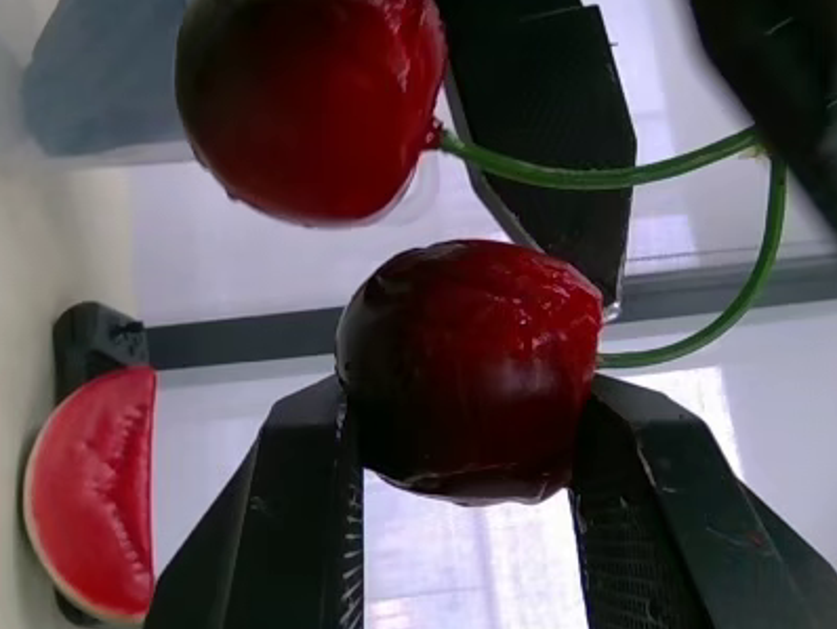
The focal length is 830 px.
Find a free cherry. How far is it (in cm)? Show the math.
Position in the image: (312, 80)
Opposite edges: (176, 62), (435, 102)
Apparent size = √((435 − 176)² + (102 − 62)²) = 262 px
Physical size ≈ 3.1 cm
Distance = focal length × physical size ÷ apparent size = 830 × 3.1 ÷ 262 = 9.8 cm
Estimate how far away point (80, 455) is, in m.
0.442
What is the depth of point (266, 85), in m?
0.091
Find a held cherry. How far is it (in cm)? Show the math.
Position in the image: (470, 367)
Opposite edges: (433, 496), (492, 239)
Apparent size = √((492 − 433)² + (496 − 239)²) = 264 px
Physical size ≈ 2.9 cm
Distance = focal length × physical size ÷ apparent size = 830 × 2.9 ÷ 264 = 9.1 cm
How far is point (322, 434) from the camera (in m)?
0.079
